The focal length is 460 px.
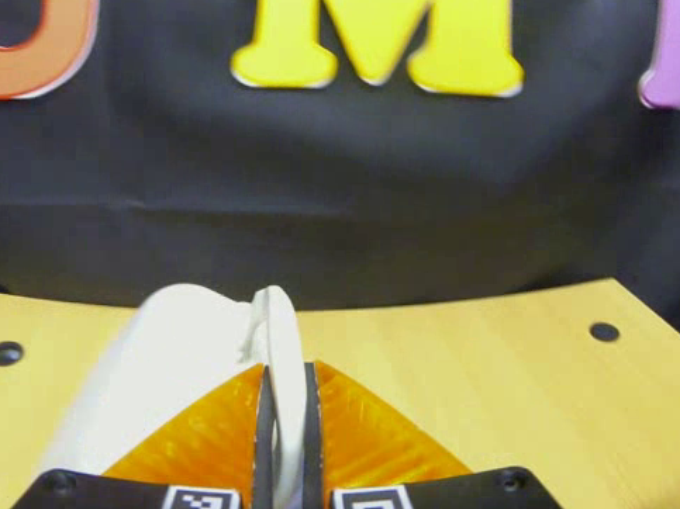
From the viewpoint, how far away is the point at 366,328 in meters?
0.606

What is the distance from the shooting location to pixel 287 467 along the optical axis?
89 mm

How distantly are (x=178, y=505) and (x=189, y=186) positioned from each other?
47.0cm

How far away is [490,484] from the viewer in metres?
0.069

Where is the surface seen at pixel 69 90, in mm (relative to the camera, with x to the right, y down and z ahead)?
(-304, -198, 402)

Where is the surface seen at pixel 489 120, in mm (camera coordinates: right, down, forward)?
(187, -179, 502)

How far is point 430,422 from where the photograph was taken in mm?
471

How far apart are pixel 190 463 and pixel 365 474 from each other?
0.114 feet

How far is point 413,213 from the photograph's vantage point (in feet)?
1.810

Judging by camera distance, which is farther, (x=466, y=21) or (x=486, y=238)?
(x=486, y=238)

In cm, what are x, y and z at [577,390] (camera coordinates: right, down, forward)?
(31.1, 21.6, 50.6)

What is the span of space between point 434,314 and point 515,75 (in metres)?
0.389

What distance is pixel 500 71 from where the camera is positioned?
46.7 cm

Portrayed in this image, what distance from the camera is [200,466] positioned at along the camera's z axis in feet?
0.261

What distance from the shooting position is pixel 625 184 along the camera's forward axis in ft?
1.944

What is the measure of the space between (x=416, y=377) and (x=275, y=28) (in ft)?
1.597

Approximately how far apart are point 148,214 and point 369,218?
0.885 ft

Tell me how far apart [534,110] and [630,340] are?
1.414 ft

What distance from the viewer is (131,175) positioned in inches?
18.45
